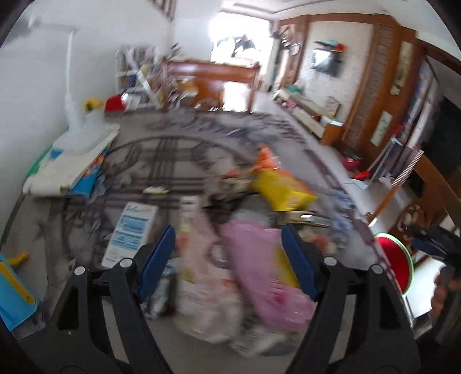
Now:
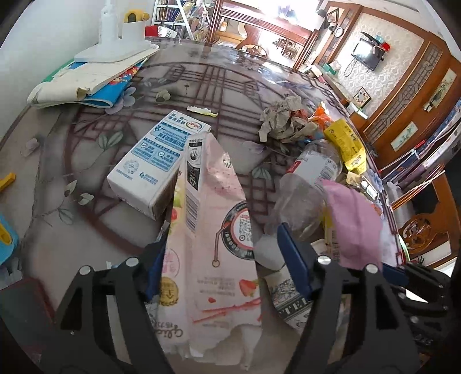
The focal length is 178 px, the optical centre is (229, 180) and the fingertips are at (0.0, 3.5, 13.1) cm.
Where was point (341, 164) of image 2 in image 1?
[271, 211]
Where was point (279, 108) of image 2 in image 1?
[212, 174]
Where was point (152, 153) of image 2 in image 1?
[124, 241]
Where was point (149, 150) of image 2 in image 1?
[121, 239]
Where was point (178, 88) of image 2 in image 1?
[137, 171]
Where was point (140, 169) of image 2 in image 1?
[119, 253]
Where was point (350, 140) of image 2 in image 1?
[272, 189]
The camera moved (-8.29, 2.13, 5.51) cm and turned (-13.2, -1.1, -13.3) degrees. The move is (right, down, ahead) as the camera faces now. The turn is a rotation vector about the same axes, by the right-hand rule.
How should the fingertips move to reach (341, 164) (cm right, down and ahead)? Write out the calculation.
Match in image 1: (271, 211)
Lens distortion: too large to triangulate
Depth: about 19.1 cm
Right of the camera: about 14.1 cm
Down from the camera: about -2.1 cm
From the fingertips = (right, down, depth) - fingertips = (14.1, -2.1, 19.1) - (0.0, 3.5, 13.1) = (14.1, -5.6, 6.0) cm
Between the fingers? no
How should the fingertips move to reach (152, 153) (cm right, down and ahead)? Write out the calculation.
Match in image 1: (124, 241)
Lens distortion: too large to triangulate
Depth: about 14.8 cm
Right of the camera: about -6.9 cm
Down from the camera: about -2.4 cm
From the fingertips = (right, down, depth) - fingertips = (-6.9, -2.4, 14.8) - (0.0, 3.5, 13.1) = (-6.9, -5.9, 1.7) cm
Between the fingers? no
